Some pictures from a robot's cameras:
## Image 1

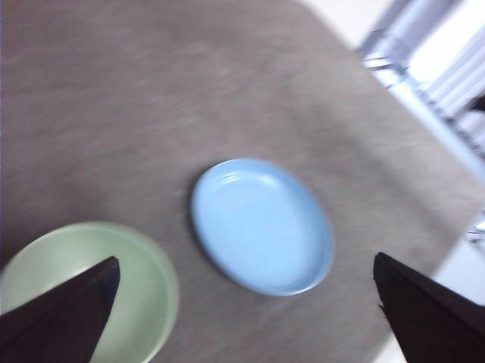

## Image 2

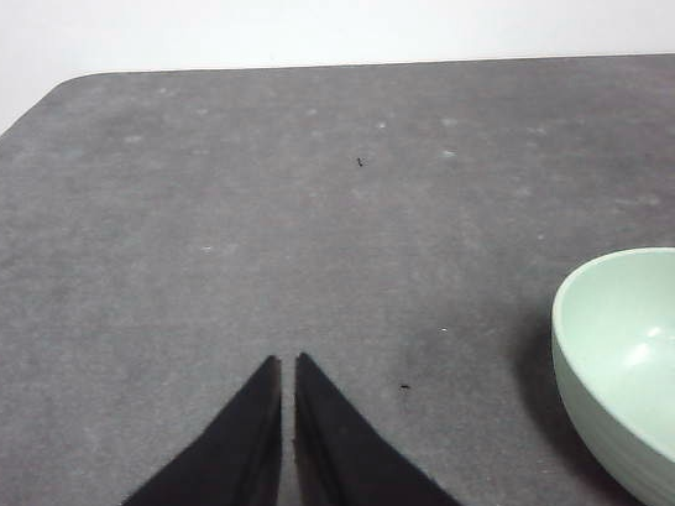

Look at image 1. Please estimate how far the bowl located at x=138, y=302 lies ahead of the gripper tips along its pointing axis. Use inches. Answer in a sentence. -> The fingertips would draw level with the bowl located at x=138, y=302 after a forward move of 6.9 inches.
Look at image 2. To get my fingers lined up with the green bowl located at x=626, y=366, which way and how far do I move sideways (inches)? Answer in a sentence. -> The left/right gap between the gripper fingers and the green bowl located at x=626, y=366 measures 6.3 inches right.
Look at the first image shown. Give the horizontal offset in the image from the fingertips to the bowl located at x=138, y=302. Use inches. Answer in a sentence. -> For the fingers to line up with the bowl located at x=138, y=302, the hand should shift 4.4 inches left.
